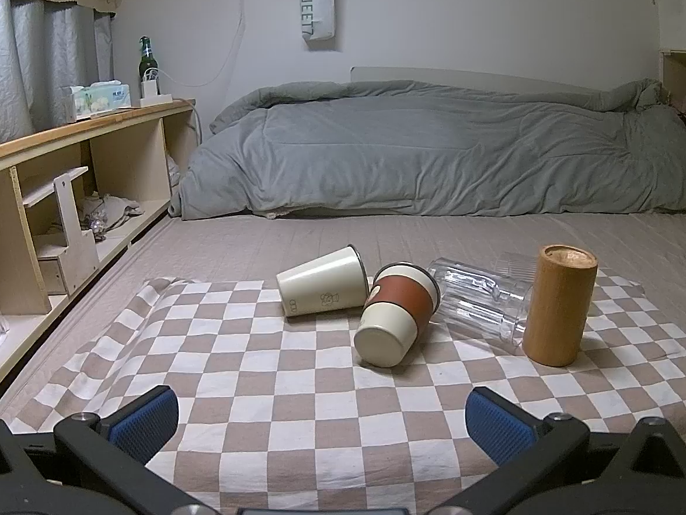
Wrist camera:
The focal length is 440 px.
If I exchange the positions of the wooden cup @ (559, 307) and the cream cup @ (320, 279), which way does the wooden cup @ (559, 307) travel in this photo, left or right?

left

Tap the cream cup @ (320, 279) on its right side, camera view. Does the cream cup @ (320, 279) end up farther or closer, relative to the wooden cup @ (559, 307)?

farther

